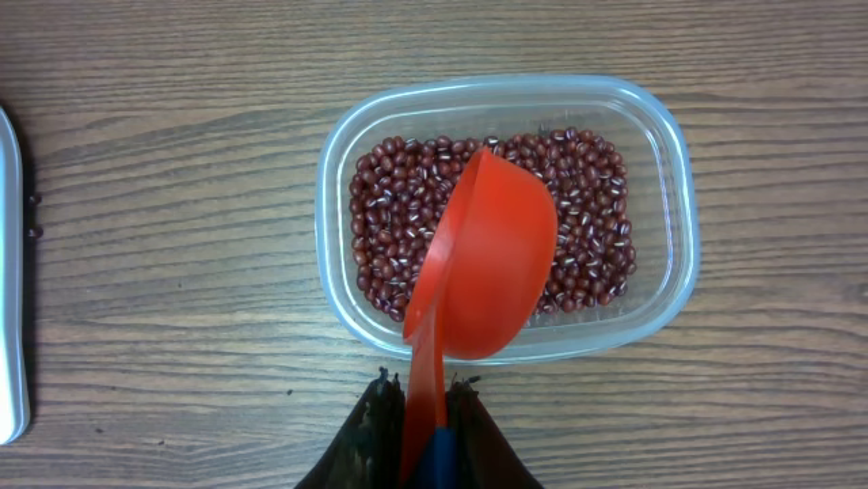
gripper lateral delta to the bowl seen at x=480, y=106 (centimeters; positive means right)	2
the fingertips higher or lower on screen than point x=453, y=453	higher
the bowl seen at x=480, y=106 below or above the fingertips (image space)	above
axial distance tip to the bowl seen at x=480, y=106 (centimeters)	13
